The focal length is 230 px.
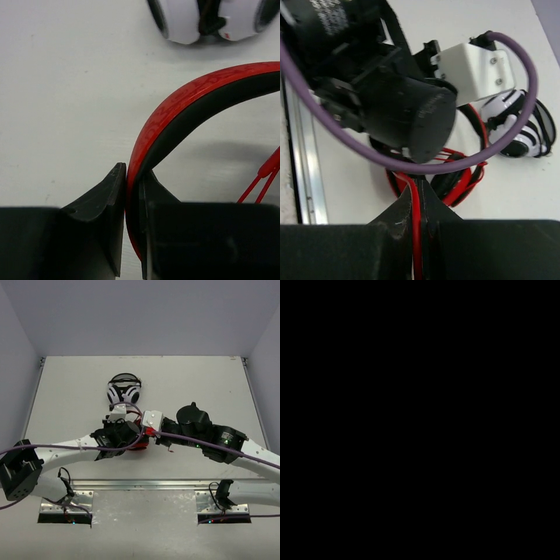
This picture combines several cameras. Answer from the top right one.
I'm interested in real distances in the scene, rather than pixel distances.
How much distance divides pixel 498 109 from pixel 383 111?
1.194 feet

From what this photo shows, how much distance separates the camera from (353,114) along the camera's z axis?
17.3cm

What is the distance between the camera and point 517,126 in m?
0.160

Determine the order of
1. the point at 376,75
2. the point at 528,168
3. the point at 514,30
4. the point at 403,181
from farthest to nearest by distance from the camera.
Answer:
the point at 514,30, the point at 528,168, the point at 403,181, the point at 376,75

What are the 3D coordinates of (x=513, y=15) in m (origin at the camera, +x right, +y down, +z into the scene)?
(0.281, -0.374, 0.685)

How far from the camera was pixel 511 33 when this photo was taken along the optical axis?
659 mm

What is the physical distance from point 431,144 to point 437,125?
0.015m

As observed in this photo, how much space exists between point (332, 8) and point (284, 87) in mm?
355

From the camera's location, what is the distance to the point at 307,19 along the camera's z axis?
129mm

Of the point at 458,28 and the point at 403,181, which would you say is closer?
the point at 403,181

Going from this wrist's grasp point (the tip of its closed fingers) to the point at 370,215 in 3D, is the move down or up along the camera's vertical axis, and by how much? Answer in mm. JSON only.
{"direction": "down", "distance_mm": 109}

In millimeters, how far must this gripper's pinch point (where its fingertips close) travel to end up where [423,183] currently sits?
19

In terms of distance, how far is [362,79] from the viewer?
0.156 metres

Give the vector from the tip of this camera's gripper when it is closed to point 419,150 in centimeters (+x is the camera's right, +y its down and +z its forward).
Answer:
(0.2, -1.7, 0.7)

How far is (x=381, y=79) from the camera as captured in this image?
15.4 centimetres

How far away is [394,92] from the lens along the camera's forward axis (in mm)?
145

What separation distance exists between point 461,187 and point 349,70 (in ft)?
0.796

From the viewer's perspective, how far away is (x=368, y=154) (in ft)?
0.465

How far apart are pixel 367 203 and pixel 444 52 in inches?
11.59

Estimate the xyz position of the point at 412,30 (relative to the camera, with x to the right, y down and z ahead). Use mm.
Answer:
(-19, -263, 551)

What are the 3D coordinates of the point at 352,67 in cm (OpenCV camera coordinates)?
(-4.8, -5.2, 16.3)

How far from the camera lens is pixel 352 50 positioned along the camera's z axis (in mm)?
163

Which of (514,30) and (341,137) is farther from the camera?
(514,30)

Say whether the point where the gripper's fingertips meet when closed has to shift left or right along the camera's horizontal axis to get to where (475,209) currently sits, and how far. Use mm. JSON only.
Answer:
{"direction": "right", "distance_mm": 116}

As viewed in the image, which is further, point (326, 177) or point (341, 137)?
point (326, 177)

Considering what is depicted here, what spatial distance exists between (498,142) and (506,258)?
0.449 feet

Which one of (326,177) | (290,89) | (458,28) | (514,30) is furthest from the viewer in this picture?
(514,30)
